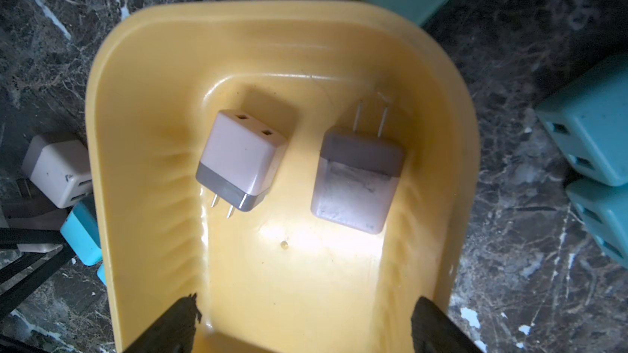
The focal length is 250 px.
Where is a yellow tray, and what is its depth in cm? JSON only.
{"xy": [308, 289], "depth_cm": 18.1}
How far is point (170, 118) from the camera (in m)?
0.15
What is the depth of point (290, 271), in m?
0.18
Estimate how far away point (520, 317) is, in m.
0.15
